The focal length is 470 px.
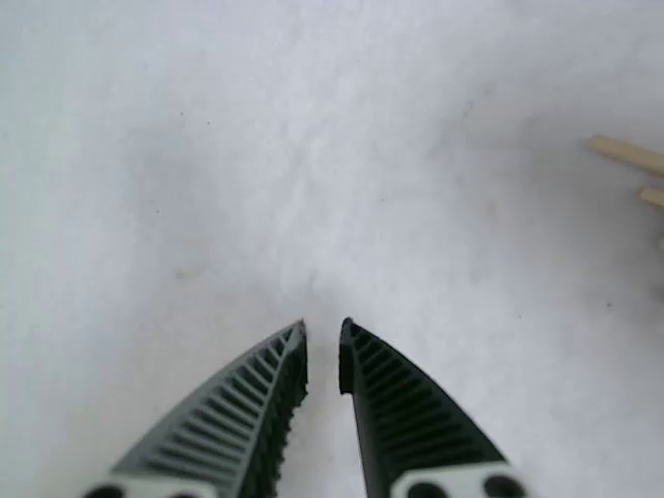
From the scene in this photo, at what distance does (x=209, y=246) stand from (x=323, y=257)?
44 mm

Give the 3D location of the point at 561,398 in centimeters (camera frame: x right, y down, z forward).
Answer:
(6.6, 4.3, 13.5)

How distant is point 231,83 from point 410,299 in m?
0.11

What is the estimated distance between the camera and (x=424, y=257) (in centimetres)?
15.4

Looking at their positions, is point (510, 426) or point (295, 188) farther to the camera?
point (295, 188)

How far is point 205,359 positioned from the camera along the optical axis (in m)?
0.16

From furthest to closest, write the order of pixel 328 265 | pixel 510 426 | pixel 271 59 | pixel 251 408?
pixel 271 59
pixel 328 265
pixel 510 426
pixel 251 408

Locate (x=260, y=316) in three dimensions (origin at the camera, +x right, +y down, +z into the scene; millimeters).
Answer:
(-24, 24, 163)

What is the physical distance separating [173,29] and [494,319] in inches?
6.92

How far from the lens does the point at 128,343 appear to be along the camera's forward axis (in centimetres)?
17.3

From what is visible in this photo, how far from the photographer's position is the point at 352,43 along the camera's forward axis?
0.591 ft

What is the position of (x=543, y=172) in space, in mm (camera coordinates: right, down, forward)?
(68, -24, 151)

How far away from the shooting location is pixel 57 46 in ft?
0.72

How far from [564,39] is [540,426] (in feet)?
0.41

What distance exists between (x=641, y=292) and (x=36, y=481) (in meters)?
0.21

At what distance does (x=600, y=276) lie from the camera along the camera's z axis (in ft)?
0.46

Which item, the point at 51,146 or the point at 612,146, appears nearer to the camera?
the point at 612,146

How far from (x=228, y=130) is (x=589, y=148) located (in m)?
0.13

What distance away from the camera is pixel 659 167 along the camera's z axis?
142mm

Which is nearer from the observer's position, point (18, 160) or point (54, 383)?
point (54, 383)

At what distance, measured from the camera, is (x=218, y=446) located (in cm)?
8.8

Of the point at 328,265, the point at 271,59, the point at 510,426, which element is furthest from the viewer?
the point at 271,59

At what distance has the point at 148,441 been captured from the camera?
9.0 cm
